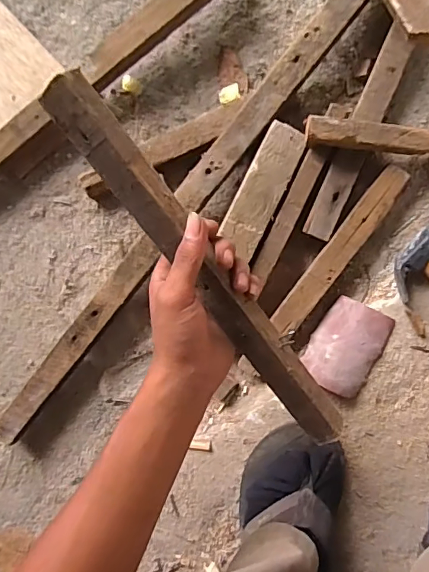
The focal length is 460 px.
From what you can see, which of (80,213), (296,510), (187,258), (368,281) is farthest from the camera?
(80,213)

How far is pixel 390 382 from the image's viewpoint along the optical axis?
47.2 cm

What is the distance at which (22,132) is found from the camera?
1.824 feet

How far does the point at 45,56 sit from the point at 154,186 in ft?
1.116

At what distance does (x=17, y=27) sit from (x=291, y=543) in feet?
2.063

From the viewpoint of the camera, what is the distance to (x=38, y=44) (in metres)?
0.578

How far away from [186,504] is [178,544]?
5.2 cm

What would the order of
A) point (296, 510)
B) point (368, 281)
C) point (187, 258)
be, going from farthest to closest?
point (368, 281), point (296, 510), point (187, 258)

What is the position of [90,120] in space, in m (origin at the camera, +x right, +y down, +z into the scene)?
(-0.080, -0.108, 0.324)

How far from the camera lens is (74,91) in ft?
1.048

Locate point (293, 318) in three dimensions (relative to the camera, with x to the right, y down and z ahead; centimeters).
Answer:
(9.0, 3.7, 49.9)

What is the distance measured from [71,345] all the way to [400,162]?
42.0 cm

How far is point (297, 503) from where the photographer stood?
450 mm

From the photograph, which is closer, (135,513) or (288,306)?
(135,513)

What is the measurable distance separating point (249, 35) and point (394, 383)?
0.420 metres

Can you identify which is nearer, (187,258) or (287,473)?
(187,258)

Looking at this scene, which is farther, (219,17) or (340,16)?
(219,17)

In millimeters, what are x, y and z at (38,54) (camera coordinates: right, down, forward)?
(-198, -264, 575)

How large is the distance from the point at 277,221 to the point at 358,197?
91 mm

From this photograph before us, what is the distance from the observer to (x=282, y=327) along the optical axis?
19.86 inches

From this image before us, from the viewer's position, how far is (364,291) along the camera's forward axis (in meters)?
0.495

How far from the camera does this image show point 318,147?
48.7 centimetres

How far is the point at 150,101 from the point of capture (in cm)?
56.0
